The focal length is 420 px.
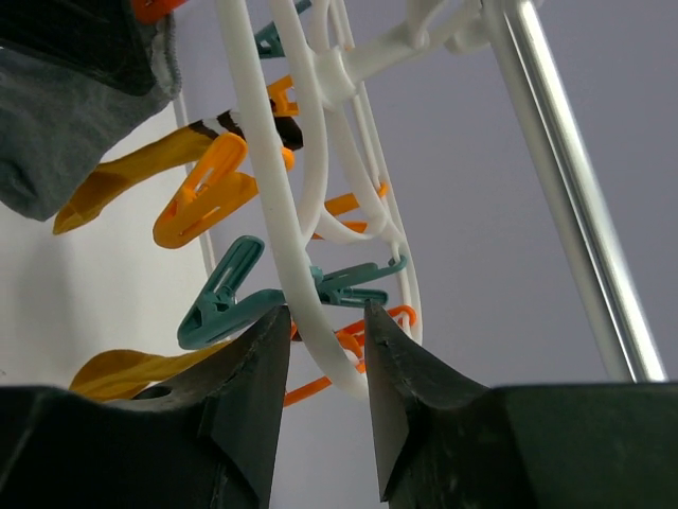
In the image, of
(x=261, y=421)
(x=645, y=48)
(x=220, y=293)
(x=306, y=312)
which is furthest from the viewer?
(x=645, y=48)

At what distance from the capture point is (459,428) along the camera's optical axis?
3.8 centimetres

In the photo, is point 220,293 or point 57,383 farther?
point 57,383

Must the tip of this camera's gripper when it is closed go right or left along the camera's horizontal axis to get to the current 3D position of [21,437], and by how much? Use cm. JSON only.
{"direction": "left", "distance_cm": 2.0}

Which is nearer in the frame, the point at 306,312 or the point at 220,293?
the point at 306,312

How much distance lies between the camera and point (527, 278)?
1.466ft

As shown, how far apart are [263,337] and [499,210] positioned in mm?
411

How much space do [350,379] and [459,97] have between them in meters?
0.424

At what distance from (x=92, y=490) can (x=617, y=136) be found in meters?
0.531

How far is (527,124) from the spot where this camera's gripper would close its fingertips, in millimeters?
106

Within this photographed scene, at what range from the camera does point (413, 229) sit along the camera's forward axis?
0.509 metres

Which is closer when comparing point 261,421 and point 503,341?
point 261,421

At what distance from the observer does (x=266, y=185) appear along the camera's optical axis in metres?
0.141

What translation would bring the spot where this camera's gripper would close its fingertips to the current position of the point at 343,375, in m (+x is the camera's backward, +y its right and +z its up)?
(-0.005, 0.006, -0.024)

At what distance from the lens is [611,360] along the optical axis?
0.514 feet

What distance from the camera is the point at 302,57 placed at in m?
0.163

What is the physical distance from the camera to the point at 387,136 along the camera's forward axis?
0.528 meters

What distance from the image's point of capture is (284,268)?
0.474ft

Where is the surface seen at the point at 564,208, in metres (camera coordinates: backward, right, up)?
(-0.161, 0.086, 0.019)

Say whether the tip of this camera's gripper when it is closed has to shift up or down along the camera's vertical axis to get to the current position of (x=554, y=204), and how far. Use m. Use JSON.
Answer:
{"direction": "up", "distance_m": 0.040}

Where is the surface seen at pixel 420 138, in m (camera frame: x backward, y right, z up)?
(-0.507, 0.096, 0.144)

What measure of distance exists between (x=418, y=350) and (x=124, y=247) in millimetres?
544

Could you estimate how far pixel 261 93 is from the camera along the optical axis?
0.457ft

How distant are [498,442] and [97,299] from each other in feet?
1.831

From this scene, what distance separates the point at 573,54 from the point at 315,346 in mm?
482

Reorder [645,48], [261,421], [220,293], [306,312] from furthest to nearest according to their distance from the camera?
1. [645,48]
2. [220,293]
3. [306,312]
4. [261,421]

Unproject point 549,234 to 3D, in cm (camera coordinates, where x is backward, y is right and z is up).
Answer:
(-43.9, 22.0, 2.4)
